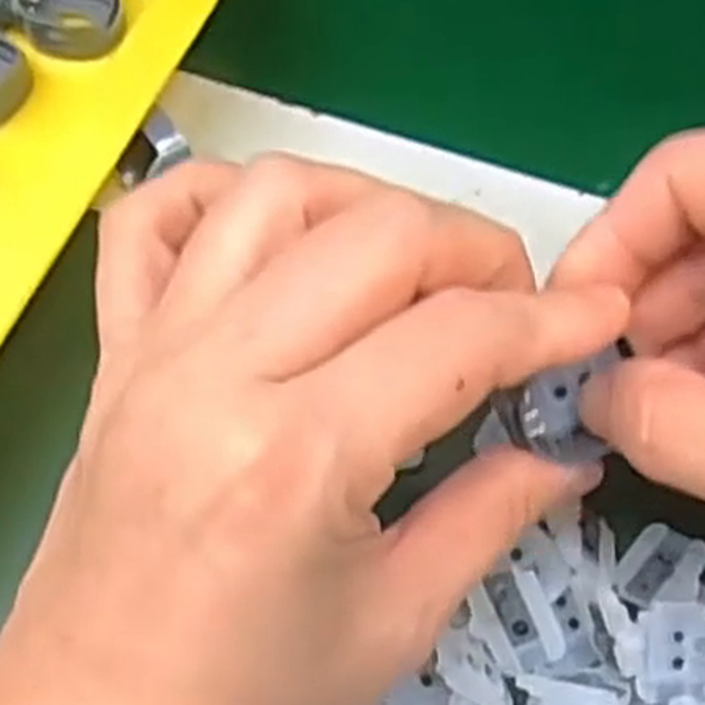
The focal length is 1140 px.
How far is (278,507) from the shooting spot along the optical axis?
16.8 centimetres

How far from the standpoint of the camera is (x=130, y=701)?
180 millimetres

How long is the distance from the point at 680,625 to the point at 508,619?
3.6cm

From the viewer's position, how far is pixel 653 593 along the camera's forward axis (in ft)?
0.793

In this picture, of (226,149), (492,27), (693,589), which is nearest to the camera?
(693,589)

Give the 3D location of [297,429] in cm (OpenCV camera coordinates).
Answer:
(-0.8, 1.1, 16.8)

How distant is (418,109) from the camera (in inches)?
14.25

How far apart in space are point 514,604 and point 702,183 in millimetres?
96

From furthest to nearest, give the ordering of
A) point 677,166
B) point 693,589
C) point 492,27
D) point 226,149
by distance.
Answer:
1. point 492,27
2. point 226,149
3. point 693,589
4. point 677,166

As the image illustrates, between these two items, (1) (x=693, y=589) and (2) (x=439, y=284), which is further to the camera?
(1) (x=693, y=589)

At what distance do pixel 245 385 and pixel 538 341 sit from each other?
0.050 m

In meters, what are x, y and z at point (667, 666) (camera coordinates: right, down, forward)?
(0.066, 0.065, 0.233)

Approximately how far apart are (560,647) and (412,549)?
0.190 ft

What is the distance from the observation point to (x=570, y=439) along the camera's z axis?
8.71 inches

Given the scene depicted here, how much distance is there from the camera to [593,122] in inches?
13.91

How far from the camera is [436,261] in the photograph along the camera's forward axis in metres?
0.187

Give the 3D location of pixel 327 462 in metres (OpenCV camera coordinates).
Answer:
(-0.004, 0.016, 0.169)

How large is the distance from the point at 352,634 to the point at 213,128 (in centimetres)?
16.9

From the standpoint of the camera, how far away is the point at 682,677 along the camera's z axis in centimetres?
23.4

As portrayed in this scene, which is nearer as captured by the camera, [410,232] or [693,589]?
[410,232]

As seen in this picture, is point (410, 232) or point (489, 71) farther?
point (489, 71)

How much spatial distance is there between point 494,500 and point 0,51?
197mm

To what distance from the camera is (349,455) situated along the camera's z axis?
170mm
